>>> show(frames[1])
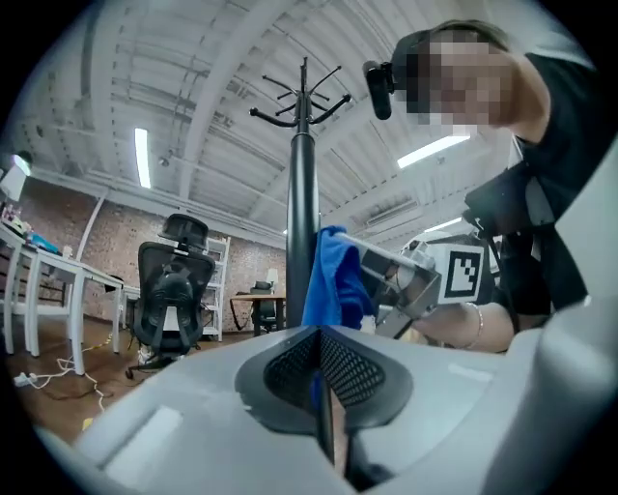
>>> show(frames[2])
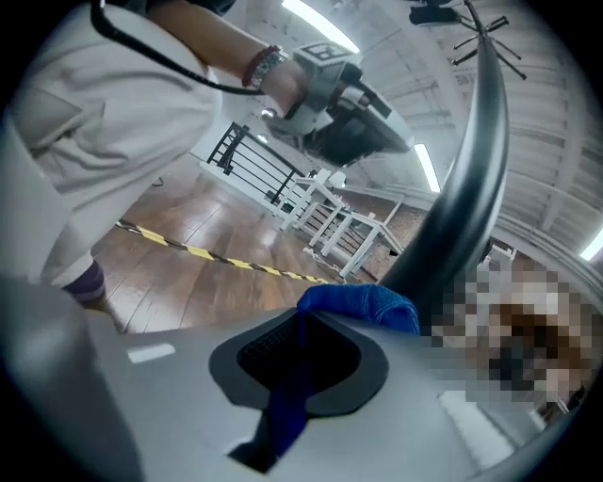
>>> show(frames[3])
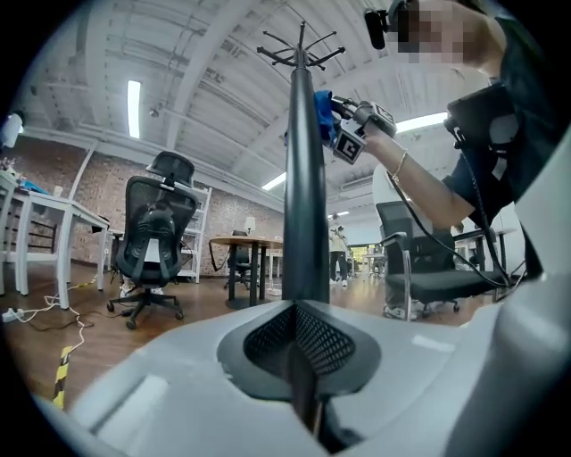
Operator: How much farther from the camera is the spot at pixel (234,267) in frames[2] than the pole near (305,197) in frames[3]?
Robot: 0.39 meters
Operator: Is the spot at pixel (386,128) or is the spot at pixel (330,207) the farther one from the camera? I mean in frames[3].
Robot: the spot at pixel (330,207)
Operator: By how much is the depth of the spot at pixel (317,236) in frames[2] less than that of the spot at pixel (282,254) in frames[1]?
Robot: 2.36 meters
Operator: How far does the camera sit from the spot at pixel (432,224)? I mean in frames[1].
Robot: 4.25 meters
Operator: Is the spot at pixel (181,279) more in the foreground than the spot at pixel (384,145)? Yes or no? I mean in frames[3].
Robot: no
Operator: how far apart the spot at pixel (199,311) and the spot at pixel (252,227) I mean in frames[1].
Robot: 3.02 meters
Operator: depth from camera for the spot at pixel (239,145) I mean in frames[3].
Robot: 2.18 meters
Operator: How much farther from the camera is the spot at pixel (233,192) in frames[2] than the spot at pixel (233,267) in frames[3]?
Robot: 0.25 meters
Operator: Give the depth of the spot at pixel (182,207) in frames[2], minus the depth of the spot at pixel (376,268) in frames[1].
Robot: 0.46 meters
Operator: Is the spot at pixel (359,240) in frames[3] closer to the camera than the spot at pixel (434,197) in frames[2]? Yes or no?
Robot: no
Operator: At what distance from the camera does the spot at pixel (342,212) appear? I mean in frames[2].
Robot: 2.15 meters
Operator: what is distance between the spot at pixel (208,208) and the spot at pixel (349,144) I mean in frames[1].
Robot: 3.01 meters
